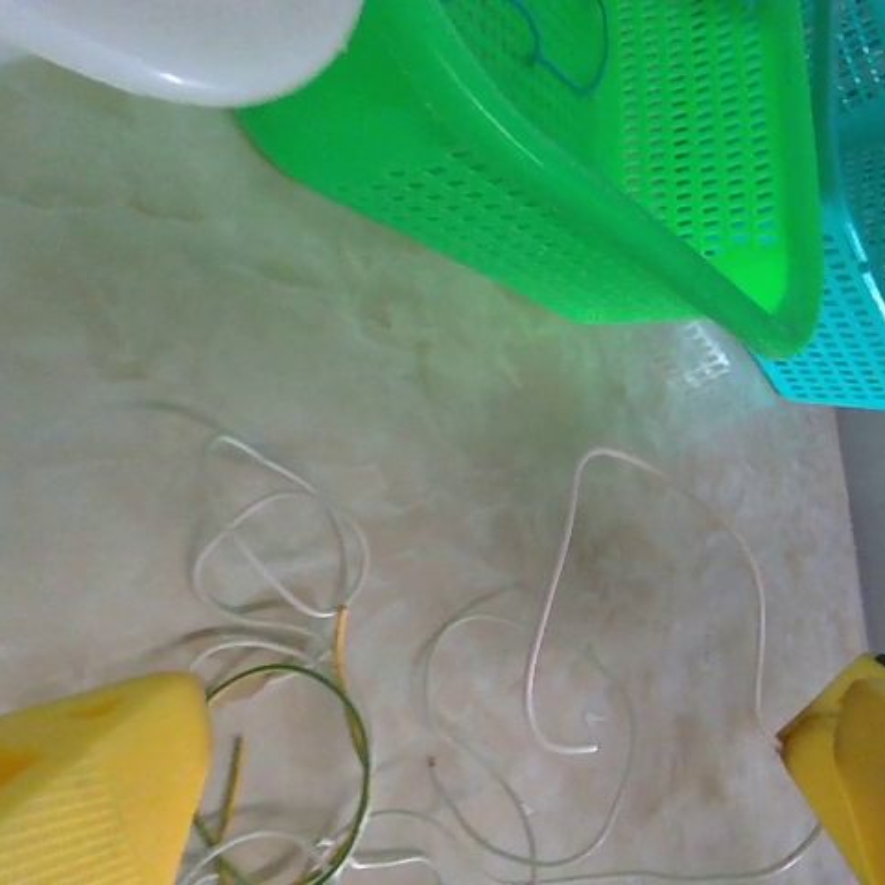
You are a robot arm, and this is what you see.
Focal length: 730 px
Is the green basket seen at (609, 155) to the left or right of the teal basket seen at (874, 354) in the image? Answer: left
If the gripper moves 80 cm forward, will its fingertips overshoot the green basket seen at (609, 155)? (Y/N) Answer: Y
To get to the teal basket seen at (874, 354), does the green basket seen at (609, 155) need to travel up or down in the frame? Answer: down
